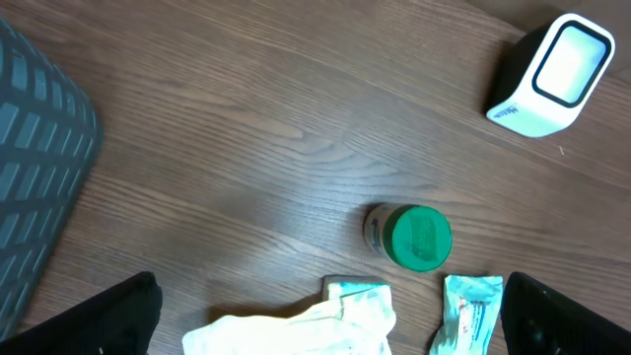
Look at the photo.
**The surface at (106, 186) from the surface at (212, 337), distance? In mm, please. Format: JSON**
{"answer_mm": 194}

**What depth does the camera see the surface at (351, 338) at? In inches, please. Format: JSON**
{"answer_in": 13.6}

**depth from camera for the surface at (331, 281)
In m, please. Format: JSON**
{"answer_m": 0.374}

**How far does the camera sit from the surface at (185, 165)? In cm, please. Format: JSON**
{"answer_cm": 35.6}

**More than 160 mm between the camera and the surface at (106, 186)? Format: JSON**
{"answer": true}

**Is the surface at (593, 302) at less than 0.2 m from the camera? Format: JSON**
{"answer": false}

